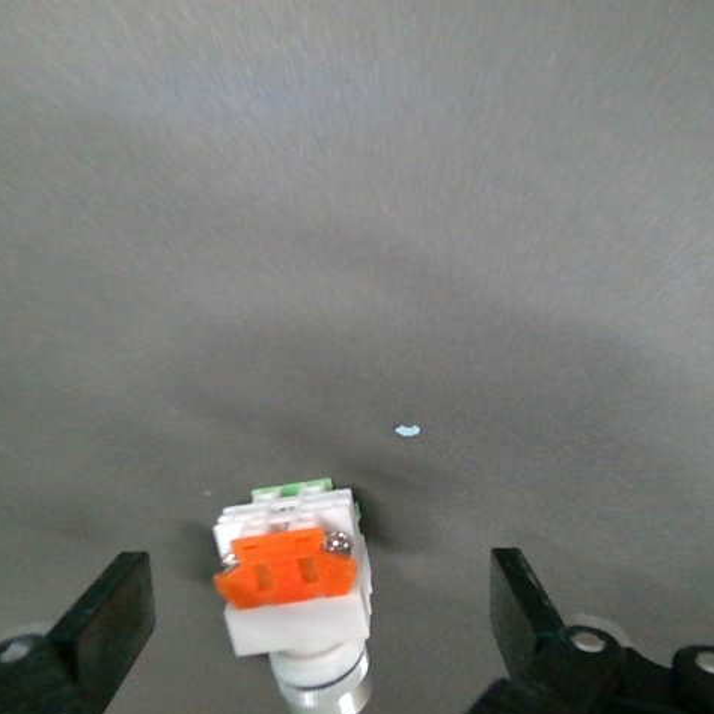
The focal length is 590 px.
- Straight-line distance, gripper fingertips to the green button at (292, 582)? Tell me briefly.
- I estimate 2.0 centimetres.
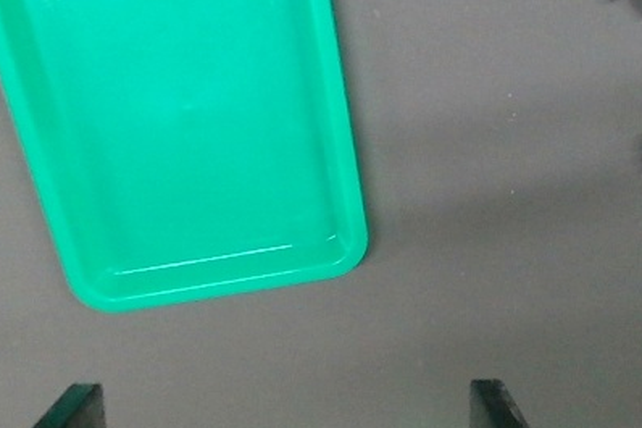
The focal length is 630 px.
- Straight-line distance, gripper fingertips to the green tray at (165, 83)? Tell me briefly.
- I estimate 40.6 centimetres.
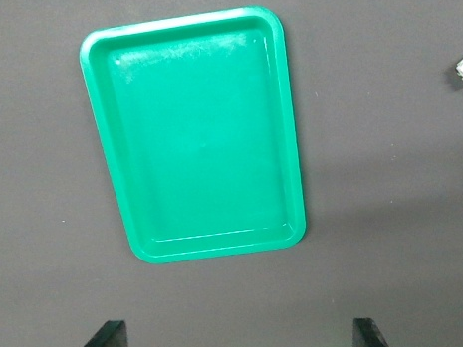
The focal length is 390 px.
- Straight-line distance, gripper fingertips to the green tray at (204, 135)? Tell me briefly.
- I estimate 42.6 centimetres.
